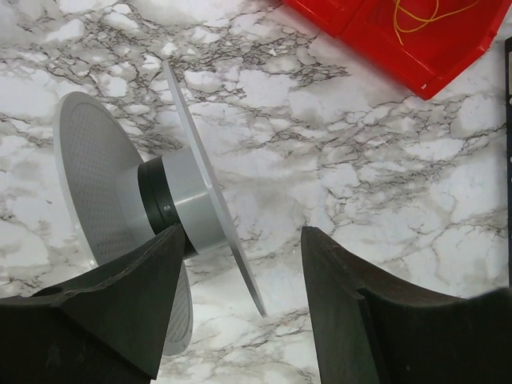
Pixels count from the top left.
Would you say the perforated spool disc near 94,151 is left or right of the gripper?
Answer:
Left
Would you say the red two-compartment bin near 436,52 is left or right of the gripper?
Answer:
Right
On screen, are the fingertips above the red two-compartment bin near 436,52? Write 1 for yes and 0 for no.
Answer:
0
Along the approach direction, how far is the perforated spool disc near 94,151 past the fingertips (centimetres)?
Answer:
5.9 centimetres
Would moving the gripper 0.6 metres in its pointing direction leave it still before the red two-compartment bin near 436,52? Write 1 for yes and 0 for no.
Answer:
0
